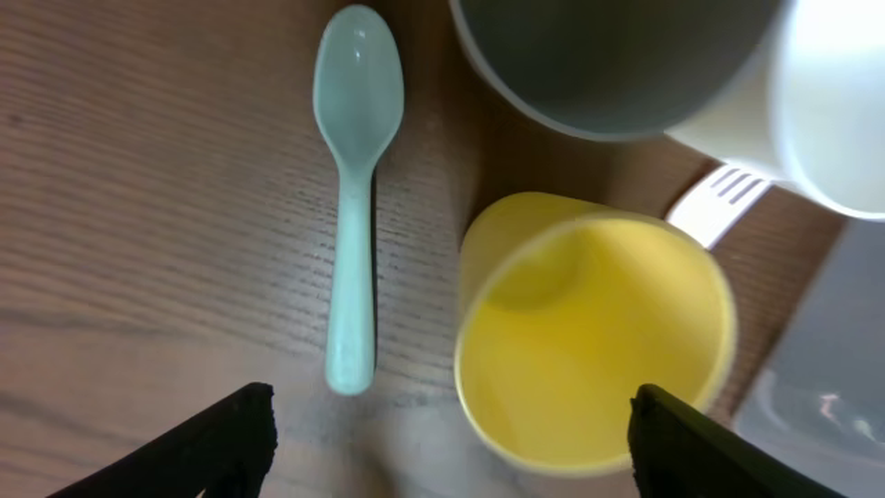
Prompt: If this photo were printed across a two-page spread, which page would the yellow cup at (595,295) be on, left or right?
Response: right

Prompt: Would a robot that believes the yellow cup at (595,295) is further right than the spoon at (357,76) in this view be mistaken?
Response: no

